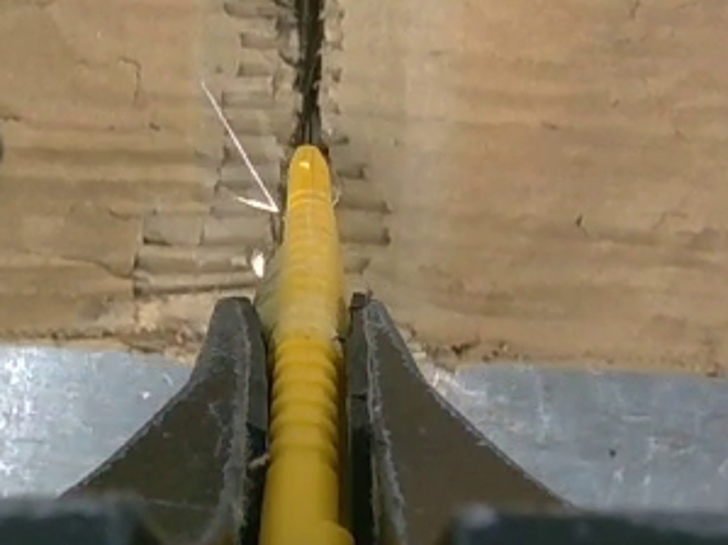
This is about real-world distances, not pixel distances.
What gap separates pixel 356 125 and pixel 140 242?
0.050 m

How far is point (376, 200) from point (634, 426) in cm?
24.3

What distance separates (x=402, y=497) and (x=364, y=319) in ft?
0.187

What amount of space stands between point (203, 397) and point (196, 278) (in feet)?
0.310

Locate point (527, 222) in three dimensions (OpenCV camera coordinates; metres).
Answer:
(0.033, -0.010, 0.197)

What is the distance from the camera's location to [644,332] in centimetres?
20.3

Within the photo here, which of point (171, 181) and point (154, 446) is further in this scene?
point (171, 181)

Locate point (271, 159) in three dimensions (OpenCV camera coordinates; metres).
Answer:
(-0.019, -0.023, 0.193)

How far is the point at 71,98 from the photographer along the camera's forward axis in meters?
0.190

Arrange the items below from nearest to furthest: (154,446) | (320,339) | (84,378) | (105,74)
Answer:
(154,446)
(320,339)
(105,74)
(84,378)

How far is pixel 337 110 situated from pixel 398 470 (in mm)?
118

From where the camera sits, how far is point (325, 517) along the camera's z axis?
0.092 m

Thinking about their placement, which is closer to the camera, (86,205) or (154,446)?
(154,446)

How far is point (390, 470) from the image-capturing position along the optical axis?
0.086 meters

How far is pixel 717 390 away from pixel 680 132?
0.230 meters

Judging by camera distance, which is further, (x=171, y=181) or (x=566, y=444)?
(x=566, y=444)

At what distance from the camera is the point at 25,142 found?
0.190m

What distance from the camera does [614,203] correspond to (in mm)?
198

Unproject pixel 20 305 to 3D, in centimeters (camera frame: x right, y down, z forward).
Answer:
(-7.0, 0.7, 19.3)

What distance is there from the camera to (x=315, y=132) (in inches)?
7.58

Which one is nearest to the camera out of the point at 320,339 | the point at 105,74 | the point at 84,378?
the point at 320,339

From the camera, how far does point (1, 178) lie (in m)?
0.190

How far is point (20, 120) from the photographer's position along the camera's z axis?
0.622 feet
